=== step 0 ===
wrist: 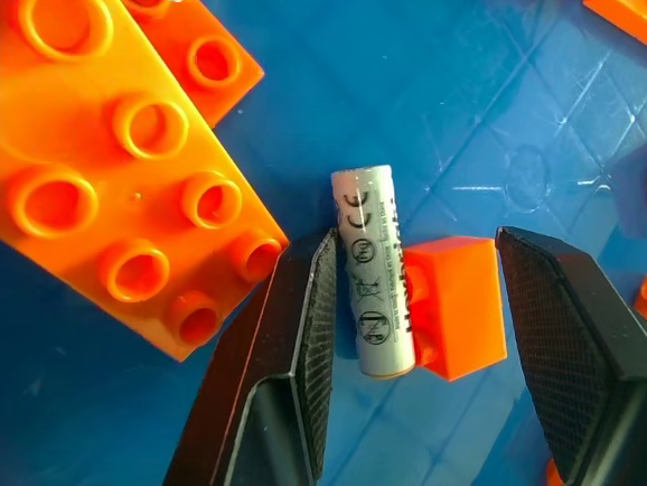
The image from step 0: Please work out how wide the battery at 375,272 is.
1.2 cm.
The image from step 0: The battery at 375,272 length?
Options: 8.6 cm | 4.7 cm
4.7 cm
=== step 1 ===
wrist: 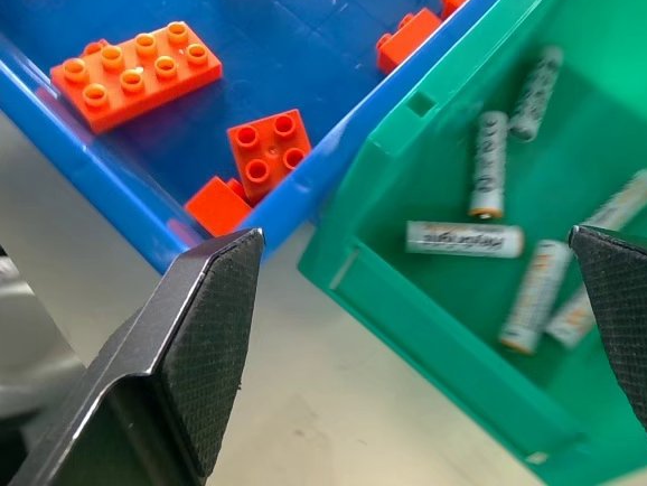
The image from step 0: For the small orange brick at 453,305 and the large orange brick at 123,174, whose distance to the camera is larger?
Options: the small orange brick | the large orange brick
the small orange brick
